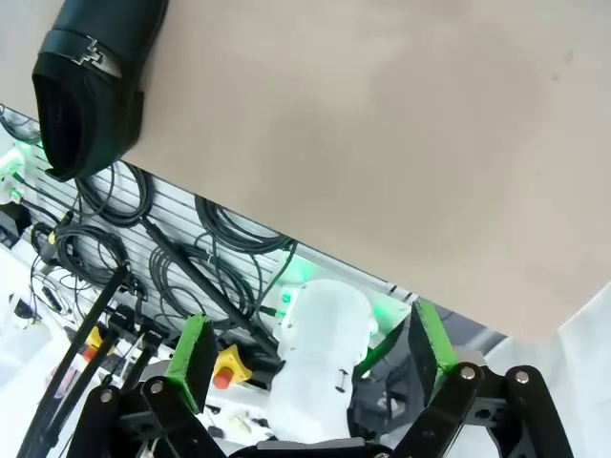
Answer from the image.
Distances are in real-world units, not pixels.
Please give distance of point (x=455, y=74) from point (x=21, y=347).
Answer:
99.4 centimeters
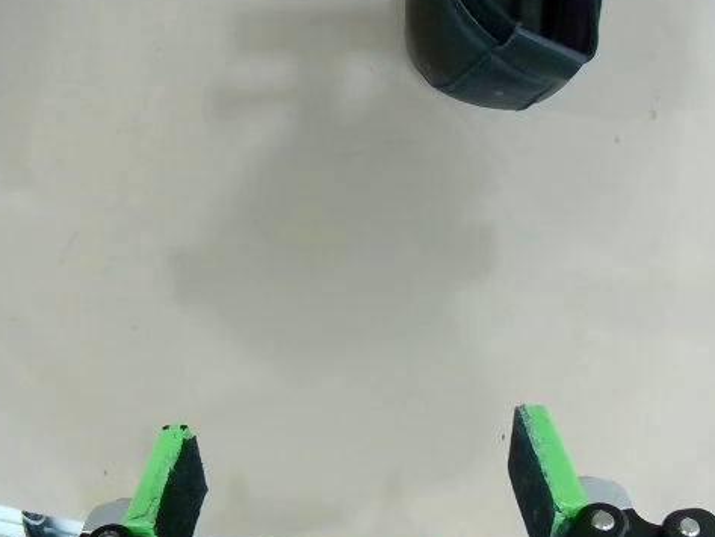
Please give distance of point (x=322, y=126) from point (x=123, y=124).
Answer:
9.7 centimeters
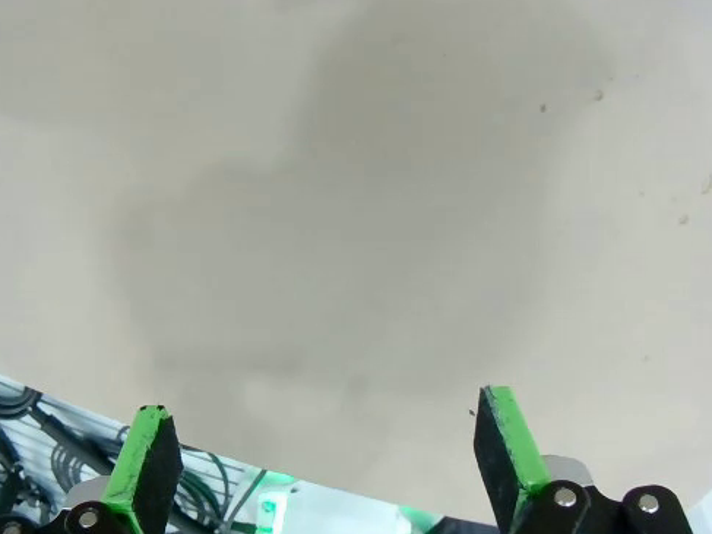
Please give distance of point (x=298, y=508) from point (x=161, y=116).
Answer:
44.7 centimeters
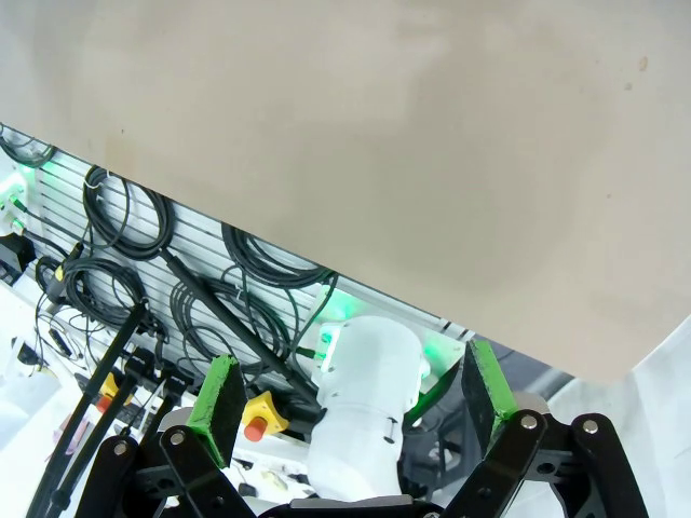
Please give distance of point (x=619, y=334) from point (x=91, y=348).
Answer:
100.0 centimeters
